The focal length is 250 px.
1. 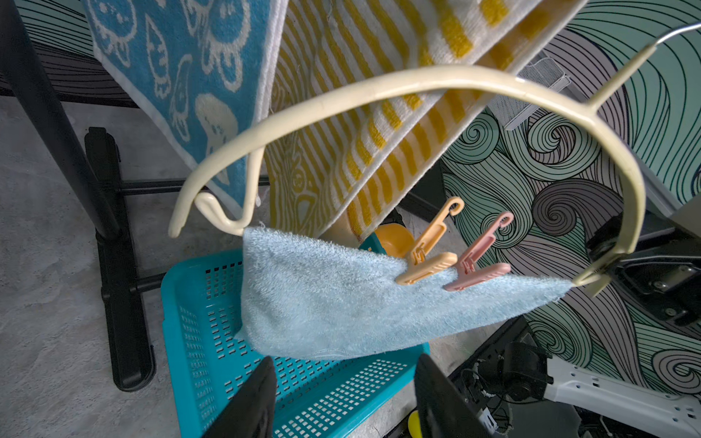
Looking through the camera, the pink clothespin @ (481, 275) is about 7.6 inches away.
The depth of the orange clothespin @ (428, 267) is 6.9 inches.
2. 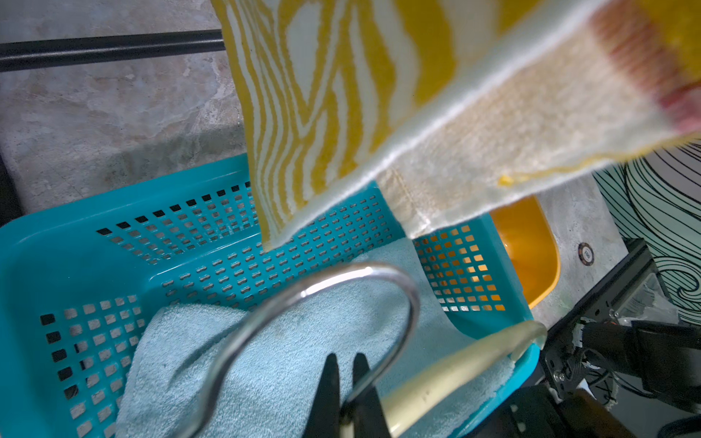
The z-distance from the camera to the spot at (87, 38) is 9.8 inches.
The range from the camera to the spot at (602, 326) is 14.8 inches.
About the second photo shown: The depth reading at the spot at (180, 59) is 10.9 inches.
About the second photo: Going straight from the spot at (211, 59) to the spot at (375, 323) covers 13.3 inches.
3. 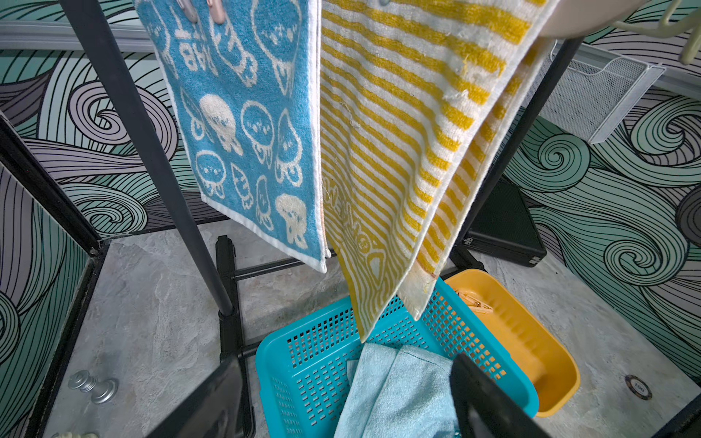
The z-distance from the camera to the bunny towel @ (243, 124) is 10.4 inches.
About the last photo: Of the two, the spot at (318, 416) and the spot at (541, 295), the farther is the spot at (541, 295).
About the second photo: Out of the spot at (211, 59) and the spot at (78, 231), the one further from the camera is the spot at (211, 59).
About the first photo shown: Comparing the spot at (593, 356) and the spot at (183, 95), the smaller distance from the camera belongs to the spot at (183, 95).
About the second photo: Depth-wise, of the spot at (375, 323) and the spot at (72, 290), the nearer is the spot at (72, 290).
